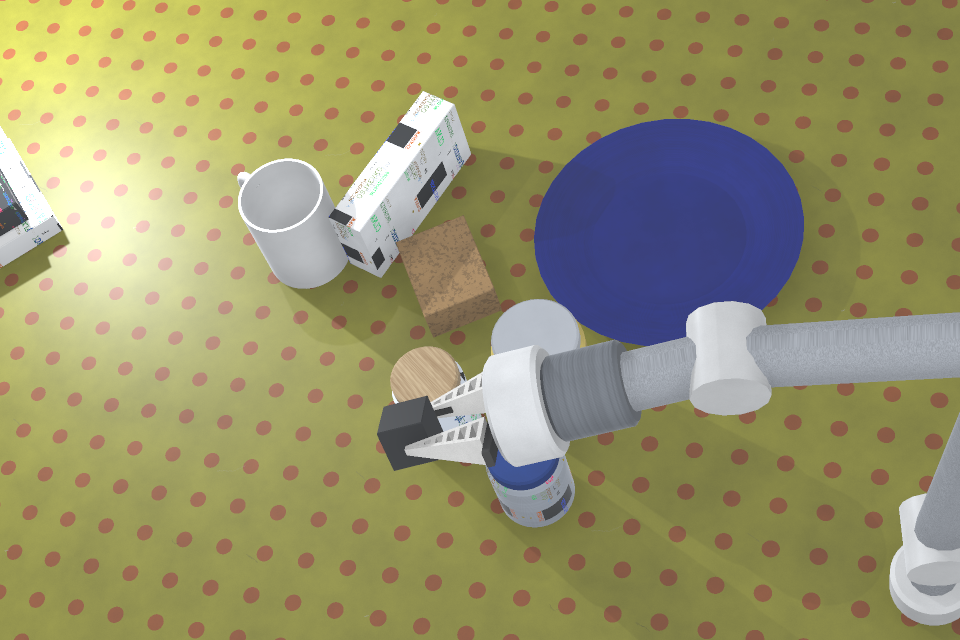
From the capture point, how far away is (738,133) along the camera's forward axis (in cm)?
168.8

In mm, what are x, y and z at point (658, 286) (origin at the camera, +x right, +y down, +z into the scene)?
(175, -33, 1637)

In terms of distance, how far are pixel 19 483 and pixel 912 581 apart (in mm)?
872

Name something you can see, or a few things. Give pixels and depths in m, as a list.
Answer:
- block (407, 430): 1.175 m
- mug (284, 206): 1.731 m

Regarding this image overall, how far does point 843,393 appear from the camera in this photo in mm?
1548

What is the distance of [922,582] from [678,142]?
0.552 metres

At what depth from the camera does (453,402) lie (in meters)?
1.202

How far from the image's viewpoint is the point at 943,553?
1.315m

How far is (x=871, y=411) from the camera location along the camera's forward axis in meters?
1.534

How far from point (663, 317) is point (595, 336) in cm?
6.9

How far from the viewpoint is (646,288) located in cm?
163.9

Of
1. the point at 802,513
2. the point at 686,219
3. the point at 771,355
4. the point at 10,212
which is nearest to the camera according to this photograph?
the point at 771,355

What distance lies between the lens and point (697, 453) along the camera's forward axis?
1546 mm

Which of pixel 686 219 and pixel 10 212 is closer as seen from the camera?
pixel 686 219

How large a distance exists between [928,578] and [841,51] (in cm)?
62.9

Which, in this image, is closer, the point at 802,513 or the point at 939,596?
the point at 939,596

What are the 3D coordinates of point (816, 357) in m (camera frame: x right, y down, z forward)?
(0.220, 0.025, 1.091)

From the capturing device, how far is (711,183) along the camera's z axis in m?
1.685
